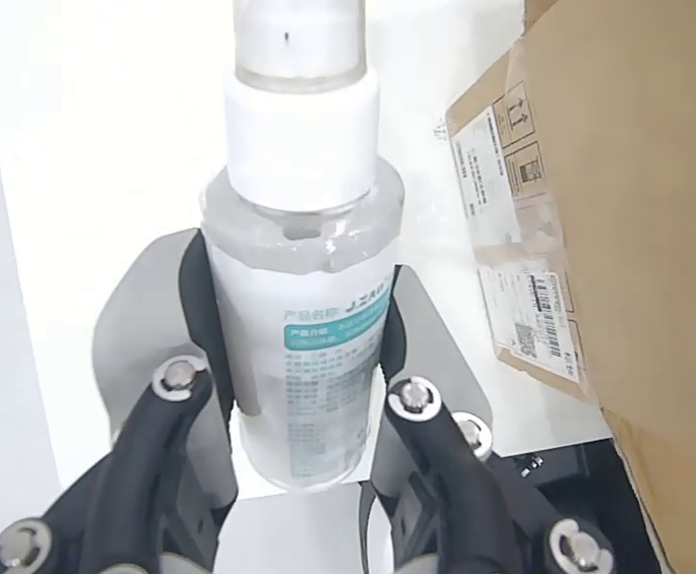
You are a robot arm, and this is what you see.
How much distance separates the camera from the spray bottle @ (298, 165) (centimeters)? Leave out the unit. 8.4
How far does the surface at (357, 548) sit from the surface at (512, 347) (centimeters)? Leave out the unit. 86.4
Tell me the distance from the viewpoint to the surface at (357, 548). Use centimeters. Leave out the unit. 109.8
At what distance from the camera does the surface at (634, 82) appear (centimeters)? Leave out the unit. 21.9
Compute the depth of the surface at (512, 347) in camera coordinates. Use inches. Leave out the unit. 17.1
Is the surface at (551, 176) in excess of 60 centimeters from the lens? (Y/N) N
